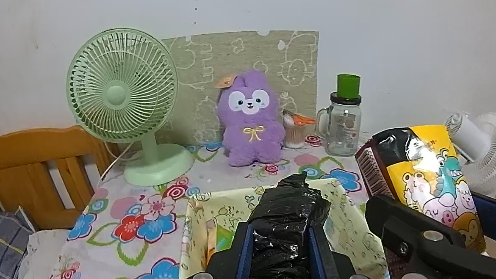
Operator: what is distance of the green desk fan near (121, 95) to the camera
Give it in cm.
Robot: Somewhere near 36.4 centimeters.
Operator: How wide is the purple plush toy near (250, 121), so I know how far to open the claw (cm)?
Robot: The purple plush toy near (250, 121): about 13.6 centimeters.
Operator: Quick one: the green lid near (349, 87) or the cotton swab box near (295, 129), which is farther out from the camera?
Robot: I'd go with the cotton swab box.
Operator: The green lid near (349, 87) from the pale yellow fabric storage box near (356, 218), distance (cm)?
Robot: 34.4 centimeters or so.
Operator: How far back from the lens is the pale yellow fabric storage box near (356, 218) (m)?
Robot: Depth: 0.281 meters.
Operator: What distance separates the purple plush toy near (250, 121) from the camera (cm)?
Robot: Somewhere near 55.0 centimeters.
